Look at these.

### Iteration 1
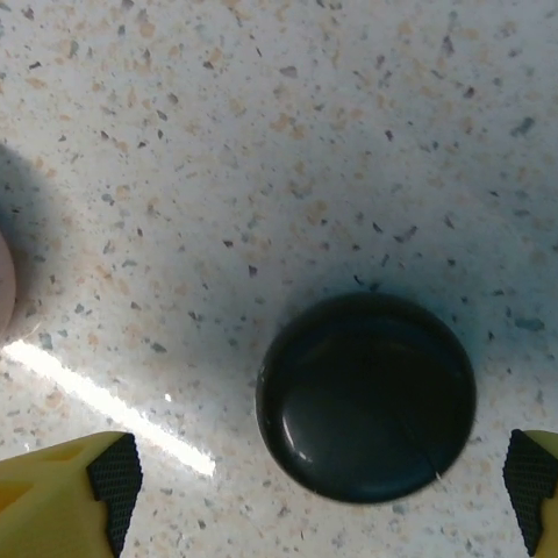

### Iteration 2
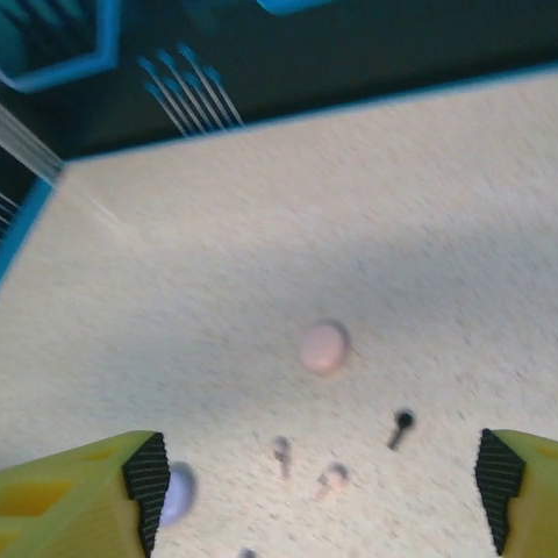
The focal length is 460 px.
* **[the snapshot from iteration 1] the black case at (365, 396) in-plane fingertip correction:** right by 0.9 centimetres, up by 0.8 centimetres

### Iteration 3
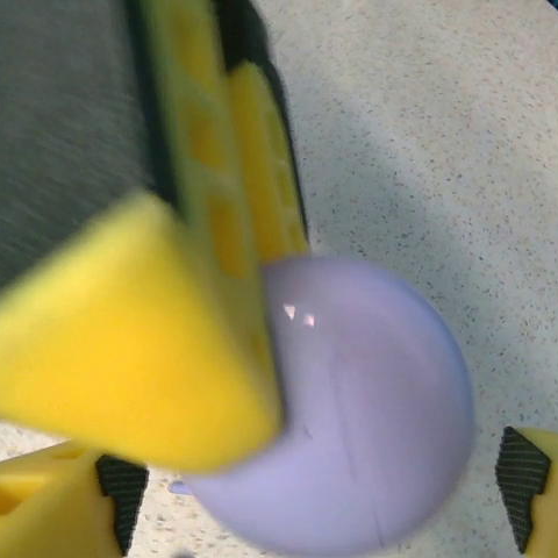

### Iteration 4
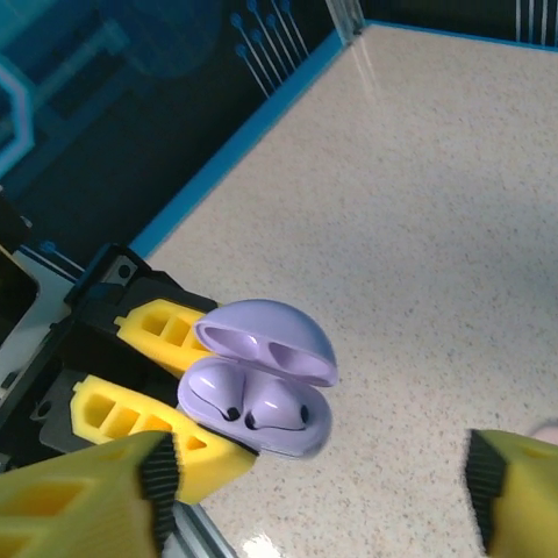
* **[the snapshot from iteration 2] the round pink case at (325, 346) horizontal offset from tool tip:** right by 0.7 centimetres
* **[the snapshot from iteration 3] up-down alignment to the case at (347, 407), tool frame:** up by 2.9 centimetres
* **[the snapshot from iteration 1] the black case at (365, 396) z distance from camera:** 9.7 centimetres
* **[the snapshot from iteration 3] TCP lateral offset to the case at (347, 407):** right by 0.3 centimetres
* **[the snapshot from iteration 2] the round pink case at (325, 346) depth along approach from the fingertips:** 29.4 centimetres
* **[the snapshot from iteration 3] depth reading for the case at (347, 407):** 6.3 centimetres
